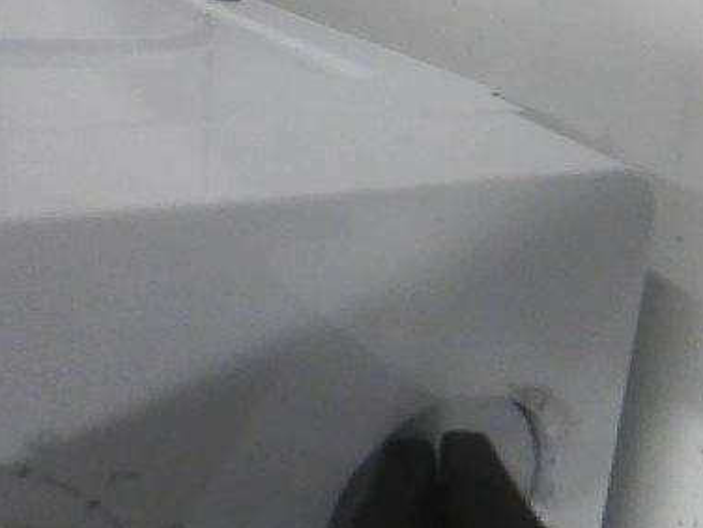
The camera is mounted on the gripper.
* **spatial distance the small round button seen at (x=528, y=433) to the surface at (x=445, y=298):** 24 mm.
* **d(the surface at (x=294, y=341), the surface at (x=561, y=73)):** 88 mm.
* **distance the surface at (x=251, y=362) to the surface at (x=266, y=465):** 12 mm.
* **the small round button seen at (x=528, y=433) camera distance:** 114 mm.
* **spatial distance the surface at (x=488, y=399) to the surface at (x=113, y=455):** 43 mm.
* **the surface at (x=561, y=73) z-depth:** 161 mm.
